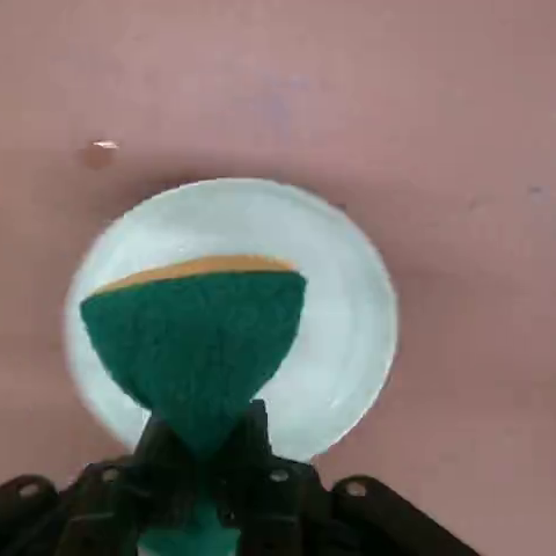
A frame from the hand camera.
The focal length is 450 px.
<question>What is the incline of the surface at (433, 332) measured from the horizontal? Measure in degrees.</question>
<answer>0 degrees</answer>
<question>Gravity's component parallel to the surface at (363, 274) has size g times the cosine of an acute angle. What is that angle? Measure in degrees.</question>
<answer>52 degrees</answer>
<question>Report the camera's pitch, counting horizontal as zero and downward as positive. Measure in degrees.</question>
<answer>71 degrees</answer>
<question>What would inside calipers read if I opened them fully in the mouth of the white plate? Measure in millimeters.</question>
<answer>176 mm</answer>
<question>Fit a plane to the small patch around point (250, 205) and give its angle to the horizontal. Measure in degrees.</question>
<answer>22 degrees</answer>
